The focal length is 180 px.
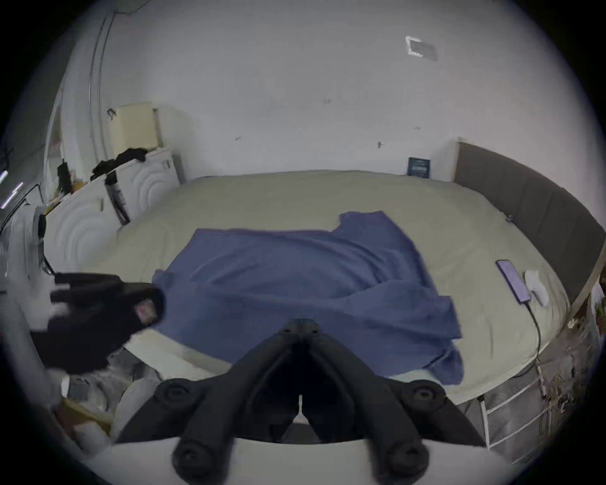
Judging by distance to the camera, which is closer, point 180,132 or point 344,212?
point 344,212

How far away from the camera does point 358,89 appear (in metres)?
0.805

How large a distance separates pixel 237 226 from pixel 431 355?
57.2 centimetres

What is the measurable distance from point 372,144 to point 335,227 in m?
0.858

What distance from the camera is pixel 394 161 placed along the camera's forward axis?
1.036m

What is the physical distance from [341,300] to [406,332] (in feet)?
0.384

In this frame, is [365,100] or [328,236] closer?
[328,236]

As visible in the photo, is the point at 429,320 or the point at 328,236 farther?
the point at 328,236

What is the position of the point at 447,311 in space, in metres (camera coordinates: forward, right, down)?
(0.221, 0.240, 0.115)

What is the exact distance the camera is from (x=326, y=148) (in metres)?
1.071

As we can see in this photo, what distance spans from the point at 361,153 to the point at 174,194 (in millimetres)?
1250

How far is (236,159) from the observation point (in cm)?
119.5

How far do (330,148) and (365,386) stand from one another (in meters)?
1.227

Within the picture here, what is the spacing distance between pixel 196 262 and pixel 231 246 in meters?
0.101

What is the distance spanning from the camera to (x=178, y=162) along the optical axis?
125.1 cm

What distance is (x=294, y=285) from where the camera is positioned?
1.087ft

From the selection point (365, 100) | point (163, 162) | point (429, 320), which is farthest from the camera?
point (163, 162)

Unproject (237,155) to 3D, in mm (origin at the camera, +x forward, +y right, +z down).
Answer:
(1176, -486, -646)

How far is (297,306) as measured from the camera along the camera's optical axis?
0.280 m

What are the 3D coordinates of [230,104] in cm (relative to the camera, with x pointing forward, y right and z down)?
(94.4, -50.8, -97.3)

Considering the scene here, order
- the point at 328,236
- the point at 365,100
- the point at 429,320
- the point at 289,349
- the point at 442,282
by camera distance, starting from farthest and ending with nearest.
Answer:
the point at 365,100
the point at 328,236
the point at 442,282
the point at 429,320
the point at 289,349

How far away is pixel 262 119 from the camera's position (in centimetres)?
100.4

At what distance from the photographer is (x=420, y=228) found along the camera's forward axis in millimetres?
475
